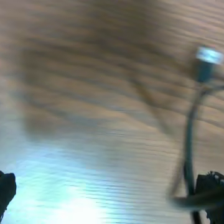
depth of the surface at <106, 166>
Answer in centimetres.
That's 18.3 centimetres.
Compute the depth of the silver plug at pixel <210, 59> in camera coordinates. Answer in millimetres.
The depth is 197 millimetres.
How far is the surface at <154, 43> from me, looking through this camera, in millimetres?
About 185 millimetres from the camera.
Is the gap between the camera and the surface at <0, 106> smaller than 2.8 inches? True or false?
false
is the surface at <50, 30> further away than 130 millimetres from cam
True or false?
true
